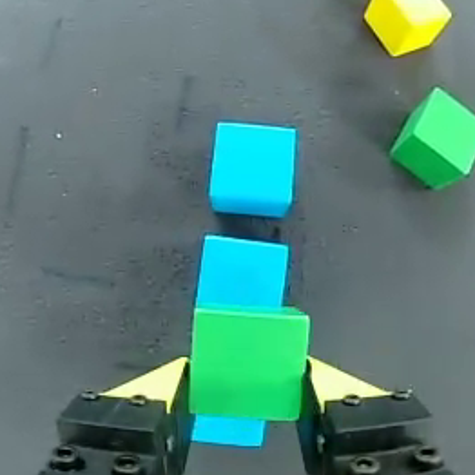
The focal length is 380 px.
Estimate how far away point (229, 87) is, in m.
0.179
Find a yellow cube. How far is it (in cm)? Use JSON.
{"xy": [405, 15], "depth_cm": 15.7}
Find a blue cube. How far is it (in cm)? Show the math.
Location: (252, 165)
Edges: (213, 166), (292, 173)
Apparent size = sqrt((292 - 213)^2 + (173 - 166)^2) = 79 px
Actual size ≈ 3.0 cm
Distance from the camera = focal length * actual size / apparent size = 380 * 3.0 / 79 = 14.4 cm
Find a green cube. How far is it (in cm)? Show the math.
Location: (249, 354)
Edges: (190, 357), (304, 366)
Apparent size = sqrt((304 - 190)^2 + (366 - 357)^2) = 114 px
Actual size ≈ 3.1 cm
Distance from the camera = focal length * actual size / apparent size = 380 * 3.1 / 114 = 10.3 cm
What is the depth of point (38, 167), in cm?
17.3
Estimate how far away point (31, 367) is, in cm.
15.7
